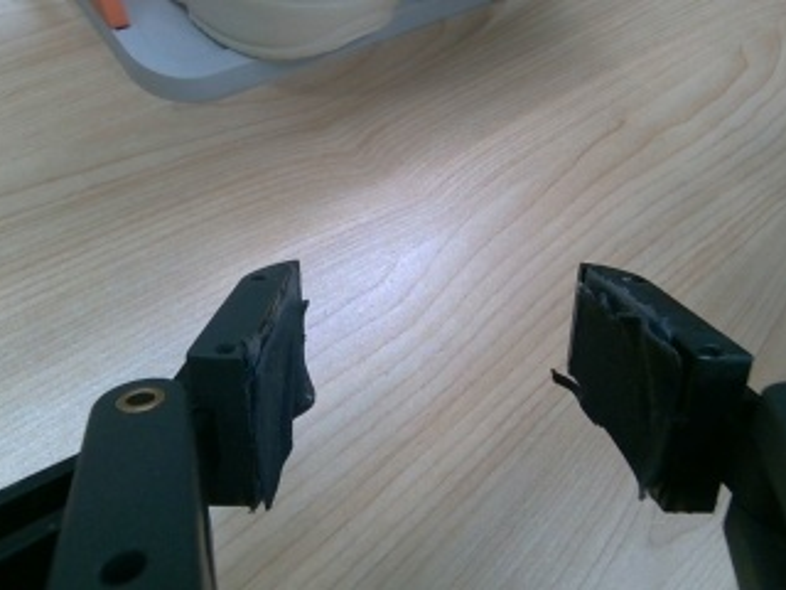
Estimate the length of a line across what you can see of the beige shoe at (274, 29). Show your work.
Physical size ≈ 6.3 cm
Edge pixels: (205, 29), (374, 29)
Apparent size = 374 − 205 = 169 px
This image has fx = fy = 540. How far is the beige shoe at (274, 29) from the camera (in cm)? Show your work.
Distance = focal length × physical size ÷ apparent size = 540 × 6.3 ÷ 169 = 20.1 cm
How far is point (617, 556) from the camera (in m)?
0.17
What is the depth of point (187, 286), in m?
0.17
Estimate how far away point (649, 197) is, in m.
0.25
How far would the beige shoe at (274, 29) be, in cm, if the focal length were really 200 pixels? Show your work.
Distance = focal length × physical size ÷ apparent size = 200 × 6.3 ÷ 169 = 7.5 cm
